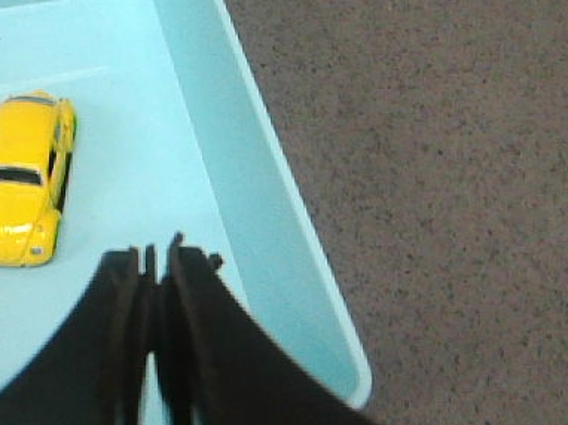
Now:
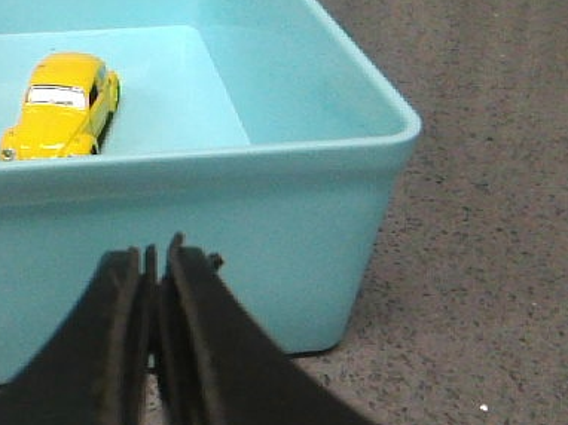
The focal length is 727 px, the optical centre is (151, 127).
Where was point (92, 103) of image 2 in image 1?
[51, 172]
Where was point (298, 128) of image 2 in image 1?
[256, 239]
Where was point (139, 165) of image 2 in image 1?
out of view
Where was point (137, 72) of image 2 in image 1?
[91, 71]
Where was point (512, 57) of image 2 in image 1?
[474, 17]
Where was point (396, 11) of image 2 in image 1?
out of view
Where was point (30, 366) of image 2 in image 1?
on the gripper
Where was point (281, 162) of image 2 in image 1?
out of view
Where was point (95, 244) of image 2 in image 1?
out of view
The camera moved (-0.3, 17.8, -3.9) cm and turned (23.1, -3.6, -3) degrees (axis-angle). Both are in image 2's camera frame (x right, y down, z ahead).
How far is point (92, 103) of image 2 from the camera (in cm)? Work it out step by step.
Same point in image 1: (51, 172)
Lens distortion: small
Corrected for the turn = (51, 172) rotated by (-23.1, 3.6, 3) degrees = (78, 485)
Shift in y = 485 - 103 = 382 px
Pixels from centre = 485 - 127 = 358 px
Depth = (focal length * move down - pixels from centre * move ahead) / shift = (727 * 17.8 - 358 * (-3.9)) / 382 = (12940.6 - (-1396.2)) / 382 = 14336.8 / 382 = 37.5 cm
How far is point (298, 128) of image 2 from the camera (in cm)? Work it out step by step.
Same point in image 1: (256, 239)
Lens distortion: small
Corrected for the turn = (256, 239) rotated by (-23.1, 3.6, 3) degrees = (310, 591)
Shift in y = 591 - 128 = 463 px
Pixels from centre = 591 - 127 = 464 px
Depth = (focal length * move down - pixels from centre * move ahead) / shift = (727 * 17.8 - 464 * (-3.9)) / 463 = (12940.6 - (-1809.6)) / 463 = 14750.2 / 463 = 31.9 cm
